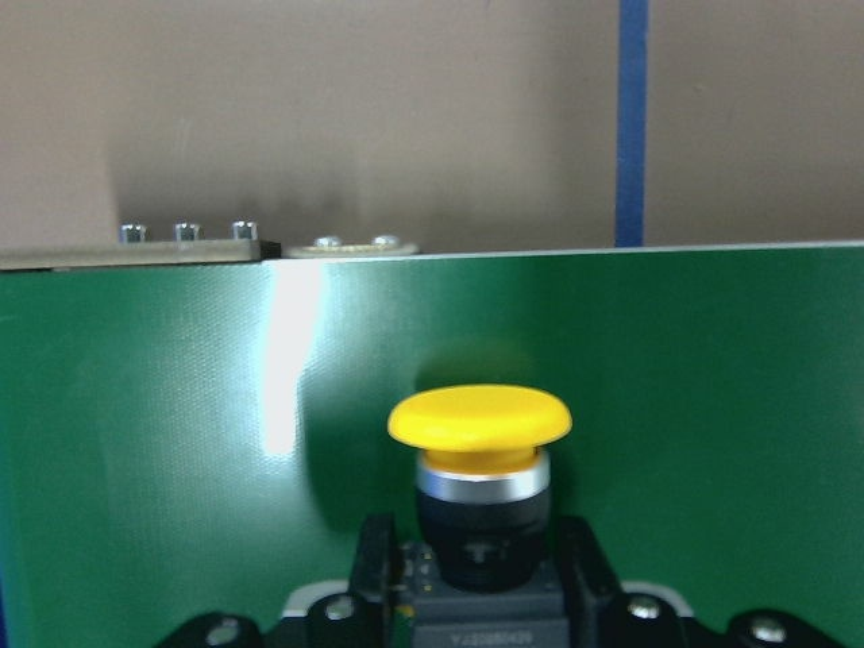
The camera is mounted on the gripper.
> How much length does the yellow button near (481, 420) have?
4.0 cm
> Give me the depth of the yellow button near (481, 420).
13.3 cm
